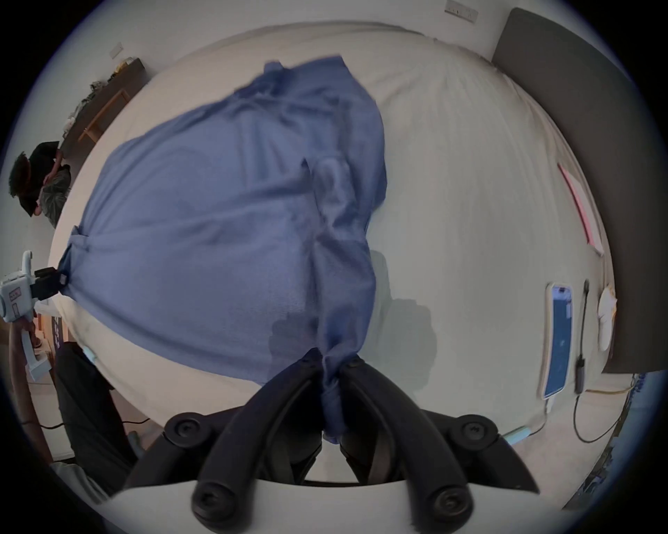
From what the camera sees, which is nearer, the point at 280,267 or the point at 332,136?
the point at 280,267

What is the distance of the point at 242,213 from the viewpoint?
163 millimetres

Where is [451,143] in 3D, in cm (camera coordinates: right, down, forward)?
(15.5, -16.4, 19.8)

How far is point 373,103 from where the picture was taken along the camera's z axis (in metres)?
0.197

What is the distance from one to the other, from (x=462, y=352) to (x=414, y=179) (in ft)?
0.587

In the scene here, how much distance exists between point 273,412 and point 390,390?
1.79 inches

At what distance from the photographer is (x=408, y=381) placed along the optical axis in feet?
0.482

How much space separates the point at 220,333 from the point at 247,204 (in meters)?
0.119

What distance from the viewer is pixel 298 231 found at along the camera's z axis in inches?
6.30

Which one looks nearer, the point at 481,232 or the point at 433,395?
the point at 433,395

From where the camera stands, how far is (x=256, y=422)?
0.049 m

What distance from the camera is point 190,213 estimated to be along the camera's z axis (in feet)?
0.554

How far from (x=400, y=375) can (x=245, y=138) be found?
0.299m

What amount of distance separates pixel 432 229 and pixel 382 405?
0.527 ft

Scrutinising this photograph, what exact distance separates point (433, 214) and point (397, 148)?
0.294ft

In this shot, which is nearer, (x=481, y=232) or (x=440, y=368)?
(x=440, y=368)

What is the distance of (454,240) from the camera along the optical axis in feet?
0.554

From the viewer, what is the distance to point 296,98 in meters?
0.195

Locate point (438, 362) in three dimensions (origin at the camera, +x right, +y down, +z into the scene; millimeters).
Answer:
(94, 86, 149)

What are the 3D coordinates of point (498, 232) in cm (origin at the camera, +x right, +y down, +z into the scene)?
(18.5, -4.0, 17.0)

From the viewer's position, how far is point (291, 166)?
175 millimetres
